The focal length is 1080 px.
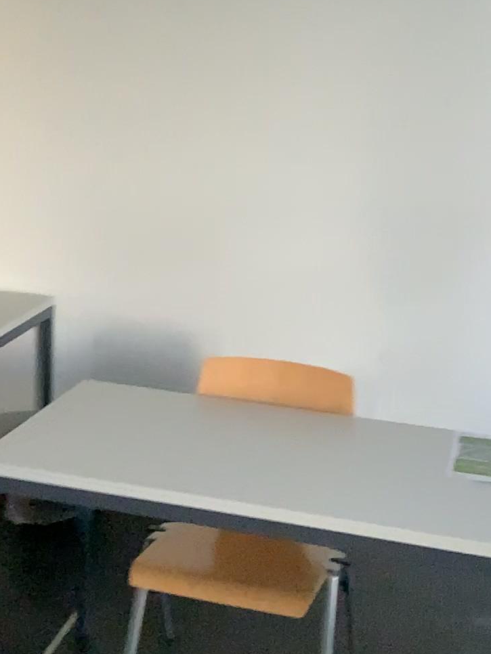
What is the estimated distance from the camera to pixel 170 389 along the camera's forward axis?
3661 millimetres

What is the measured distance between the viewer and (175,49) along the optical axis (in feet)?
11.2

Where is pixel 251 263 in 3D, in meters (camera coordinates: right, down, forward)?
(0.02, -0.21, 3.54)

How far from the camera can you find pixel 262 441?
253cm

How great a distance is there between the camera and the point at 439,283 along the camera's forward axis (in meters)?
3.43

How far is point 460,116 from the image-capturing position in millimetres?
3286

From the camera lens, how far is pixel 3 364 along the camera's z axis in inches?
146

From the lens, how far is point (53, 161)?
3.59 m

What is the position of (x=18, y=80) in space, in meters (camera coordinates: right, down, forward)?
(-0.76, -0.82, 3.55)

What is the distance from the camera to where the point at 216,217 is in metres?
3.53

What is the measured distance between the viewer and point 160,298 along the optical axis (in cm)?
363

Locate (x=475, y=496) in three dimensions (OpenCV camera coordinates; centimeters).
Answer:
(47, 35, 225)

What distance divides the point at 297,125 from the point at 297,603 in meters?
1.60

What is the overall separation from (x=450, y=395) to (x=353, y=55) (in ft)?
3.70
